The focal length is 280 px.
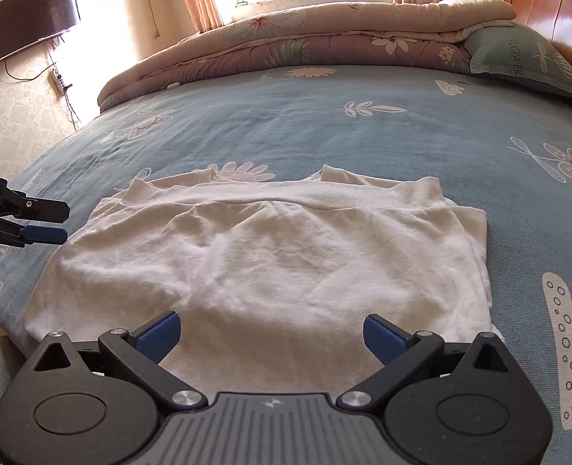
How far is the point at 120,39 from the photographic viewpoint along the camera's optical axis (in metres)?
1.639

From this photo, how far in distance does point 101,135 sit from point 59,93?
1.262m

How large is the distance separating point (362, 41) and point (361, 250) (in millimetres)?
851

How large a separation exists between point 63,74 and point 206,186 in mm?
1946

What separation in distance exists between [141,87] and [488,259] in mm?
1387

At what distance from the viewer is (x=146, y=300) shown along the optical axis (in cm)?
20.5

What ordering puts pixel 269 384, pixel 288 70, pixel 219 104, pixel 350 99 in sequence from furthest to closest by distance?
pixel 288 70 → pixel 219 104 → pixel 350 99 → pixel 269 384

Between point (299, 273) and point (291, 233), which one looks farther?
point (291, 233)

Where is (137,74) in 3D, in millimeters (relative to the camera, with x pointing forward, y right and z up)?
(1069, -680, 756)

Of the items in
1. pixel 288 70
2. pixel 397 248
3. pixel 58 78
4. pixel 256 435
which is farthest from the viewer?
pixel 58 78

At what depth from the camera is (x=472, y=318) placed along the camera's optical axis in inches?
5.51

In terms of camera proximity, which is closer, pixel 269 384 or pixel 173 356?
pixel 269 384

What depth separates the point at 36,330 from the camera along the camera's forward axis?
0.653 feet

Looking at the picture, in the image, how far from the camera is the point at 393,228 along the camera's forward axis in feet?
0.693

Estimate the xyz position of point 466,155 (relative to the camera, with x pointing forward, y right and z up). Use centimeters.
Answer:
(31.1, 23.6, 10.3)

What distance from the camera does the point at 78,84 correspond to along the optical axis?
1400 millimetres

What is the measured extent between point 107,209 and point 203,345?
0.266 metres

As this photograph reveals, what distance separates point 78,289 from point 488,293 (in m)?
0.350

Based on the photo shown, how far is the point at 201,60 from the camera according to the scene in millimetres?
947

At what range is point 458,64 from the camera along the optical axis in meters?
0.654

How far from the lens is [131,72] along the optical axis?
1.074 metres

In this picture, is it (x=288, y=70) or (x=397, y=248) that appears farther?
(x=288, y=70)

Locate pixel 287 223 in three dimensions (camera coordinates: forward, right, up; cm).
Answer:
(23.1, 0.1, 0.8)
